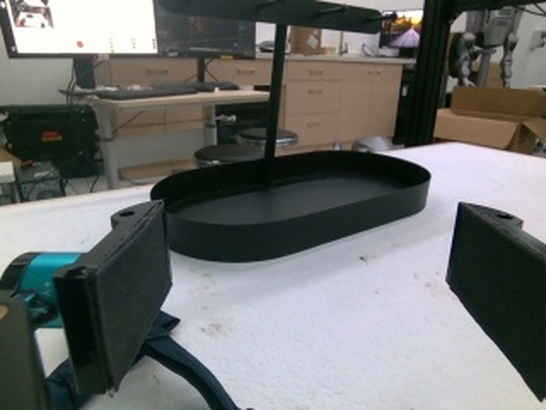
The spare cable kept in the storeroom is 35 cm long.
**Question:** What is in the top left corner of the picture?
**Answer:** It is a monitor with its screen lit up.

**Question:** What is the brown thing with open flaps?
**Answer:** A cardboard box.

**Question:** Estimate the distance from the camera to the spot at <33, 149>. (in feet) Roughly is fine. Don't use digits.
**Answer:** eight feet

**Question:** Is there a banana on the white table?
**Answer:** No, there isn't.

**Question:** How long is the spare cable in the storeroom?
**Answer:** The spare cable is 35 cm long.

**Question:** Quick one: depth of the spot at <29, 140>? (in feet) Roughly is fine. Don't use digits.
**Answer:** eight feet

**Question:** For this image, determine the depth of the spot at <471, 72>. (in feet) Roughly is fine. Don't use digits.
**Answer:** twelve feet

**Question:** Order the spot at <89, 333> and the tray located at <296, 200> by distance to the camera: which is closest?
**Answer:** the spot at <89, 333>

